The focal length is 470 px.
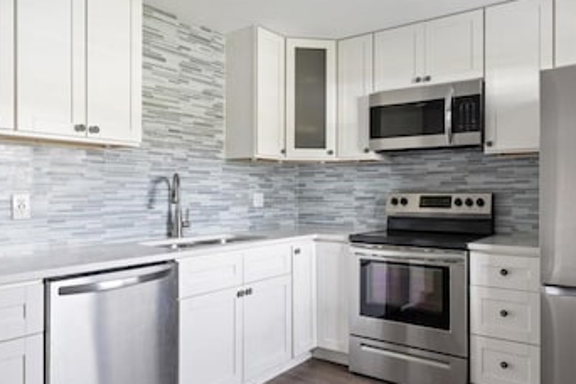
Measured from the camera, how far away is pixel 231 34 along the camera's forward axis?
11.4 ft

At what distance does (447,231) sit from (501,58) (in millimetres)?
1193

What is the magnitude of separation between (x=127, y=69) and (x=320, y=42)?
164 cm

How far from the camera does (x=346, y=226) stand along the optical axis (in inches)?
150

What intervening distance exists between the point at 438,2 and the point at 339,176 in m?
1.55

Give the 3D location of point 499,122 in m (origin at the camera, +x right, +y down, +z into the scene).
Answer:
(1.31, -0.43, 2.86)

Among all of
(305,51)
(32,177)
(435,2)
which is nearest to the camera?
(32,177)

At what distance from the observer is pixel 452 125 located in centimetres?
297

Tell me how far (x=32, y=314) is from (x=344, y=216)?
2.56 metres

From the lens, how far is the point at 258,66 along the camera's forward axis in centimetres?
333

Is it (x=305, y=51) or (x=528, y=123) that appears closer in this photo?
(x=528, y=123)

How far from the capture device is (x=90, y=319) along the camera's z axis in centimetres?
195

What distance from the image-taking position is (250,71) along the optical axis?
11.0ft

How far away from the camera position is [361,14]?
308 cm

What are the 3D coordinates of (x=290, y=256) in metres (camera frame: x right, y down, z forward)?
(0.02, 0.43, 3.12)

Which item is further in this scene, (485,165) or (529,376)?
(485,165)

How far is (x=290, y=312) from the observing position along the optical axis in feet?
10.2

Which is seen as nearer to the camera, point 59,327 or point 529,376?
point 59,327

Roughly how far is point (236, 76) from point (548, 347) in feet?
8.47

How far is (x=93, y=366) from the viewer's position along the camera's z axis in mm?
1971

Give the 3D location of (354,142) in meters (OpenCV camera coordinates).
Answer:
(0.51, -0.37, 3.51)

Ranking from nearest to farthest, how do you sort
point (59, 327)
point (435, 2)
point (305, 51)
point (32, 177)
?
point (59, 327)
point (32, 177)
point (435, 2)
point (305, 51)

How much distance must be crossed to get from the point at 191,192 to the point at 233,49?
110cm
